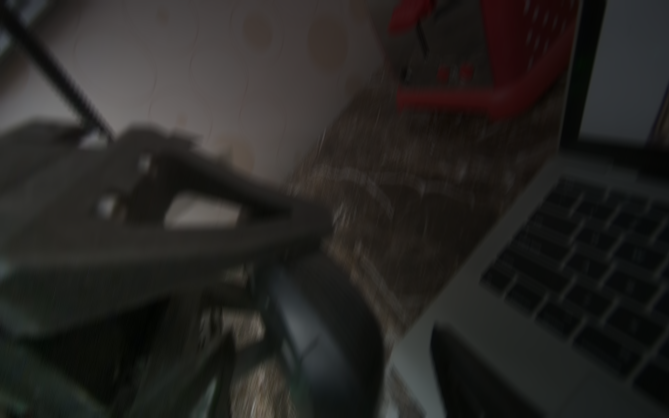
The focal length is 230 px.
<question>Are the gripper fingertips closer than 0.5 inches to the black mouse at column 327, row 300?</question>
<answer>No.</answer>
